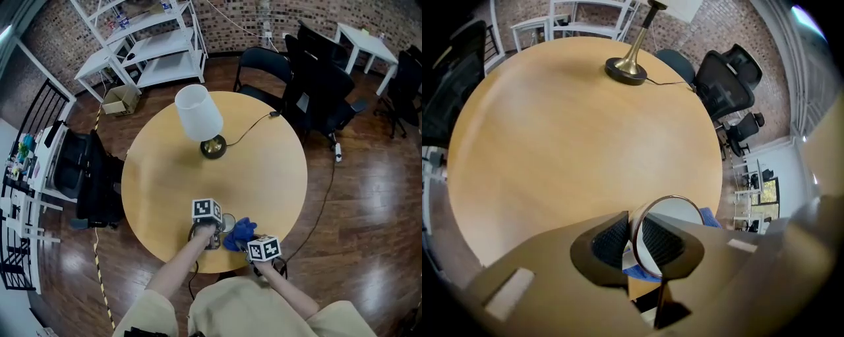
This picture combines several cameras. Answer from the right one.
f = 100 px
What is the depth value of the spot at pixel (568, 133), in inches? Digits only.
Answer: 6.1
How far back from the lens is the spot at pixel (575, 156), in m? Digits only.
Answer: 0.152
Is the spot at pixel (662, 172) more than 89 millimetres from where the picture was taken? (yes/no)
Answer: Yes.
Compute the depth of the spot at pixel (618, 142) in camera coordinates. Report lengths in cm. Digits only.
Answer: 18.6
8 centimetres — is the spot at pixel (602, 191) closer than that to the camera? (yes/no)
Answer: No.
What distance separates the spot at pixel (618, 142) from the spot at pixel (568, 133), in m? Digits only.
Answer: 0.092
